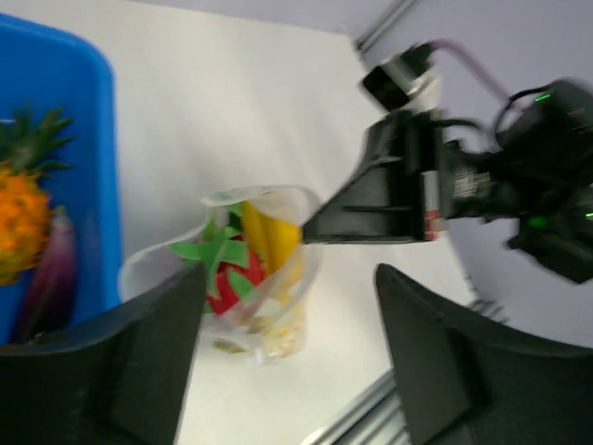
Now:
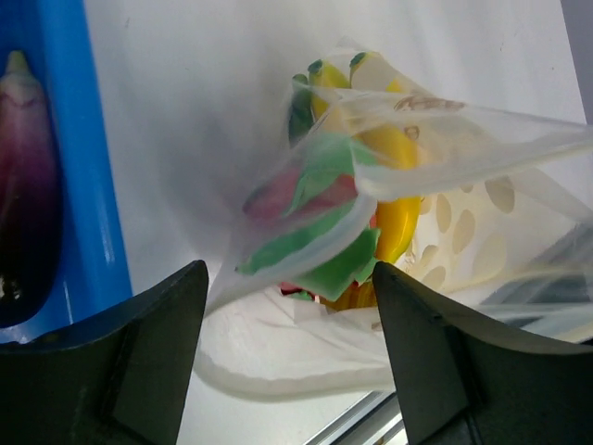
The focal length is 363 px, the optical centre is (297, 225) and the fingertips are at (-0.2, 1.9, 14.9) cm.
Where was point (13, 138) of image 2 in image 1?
[56, 251]
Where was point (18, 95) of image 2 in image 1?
[61, 227]
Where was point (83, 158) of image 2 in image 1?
[112, 255]
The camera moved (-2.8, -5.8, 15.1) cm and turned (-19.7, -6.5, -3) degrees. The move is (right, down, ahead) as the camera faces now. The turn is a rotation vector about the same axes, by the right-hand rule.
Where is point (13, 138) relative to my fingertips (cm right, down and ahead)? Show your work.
Match in image 1: (56, 251)
Lens distortion: small
With the camera's turn undone = (56, 251) rotated by (19.7, 6.5, 3) degrees = (106, 114)
Shift in x = 106 - 13 = 93 px
Pixels from centre = 106 - 297 = -191 px
Depth = (focal length * move right - pixels from centre * move ahead) / shift = (363 * (-2.8) - (-191) * 15.1) / 93 = (-1016.4 - (-2884.1)) / 93 = 1867.7 / 93 = 20.1 cm
Right of the camera ≈ -16.0 cm
Down from the camera ≈ -4.9 cm
From the fingertips = (right, down, depth) - fingertips = (-16.0, -4.9, 20.1) - (-0.2, 1.9, 14.9) = (-15.8, -6.8, 5.2) cm
Is that point where the fingertips would close? no
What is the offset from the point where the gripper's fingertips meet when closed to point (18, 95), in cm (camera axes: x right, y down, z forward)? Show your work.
Match in image 1: (61, 227)
Lens distortion: small
With the camera's turn undone = (61, 227) rotated by (19.7, 6.5, 3) degrees = (107, 90)
Shift in x = 107 - 18 = 89 px
Pixels from centre = 107 - 297 = -190 px
Depth = (focal length * move right - pixels from centre * move ahead) / shift = (363 * (-2.8) - (-190) * 15.1) / 89 = (-1016.4 - (-2869)) / 89 = 1852.6 / 89 = 20.8 cm
Right of the camera ≈ -16.3 cm
Down from the camera ≈ -7.6 cm
From the fingertips = (right, down, depth) - fingertips = (-16.3, -7.6, 20.8) - (-0.2, 1.9, 14.9) = (-16.1, -9.5, 5.9) cm
Is that point where the fingertips would close? no
